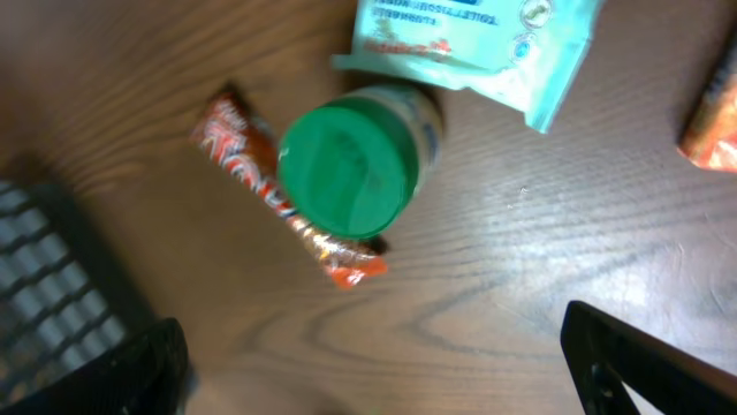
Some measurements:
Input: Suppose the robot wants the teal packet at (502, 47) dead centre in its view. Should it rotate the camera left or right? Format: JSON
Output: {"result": "right"}
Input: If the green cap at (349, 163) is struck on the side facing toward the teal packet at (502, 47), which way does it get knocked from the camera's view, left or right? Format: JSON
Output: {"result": "left"}
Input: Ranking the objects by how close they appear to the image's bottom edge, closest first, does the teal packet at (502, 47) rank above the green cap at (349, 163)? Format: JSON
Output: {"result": "no"}
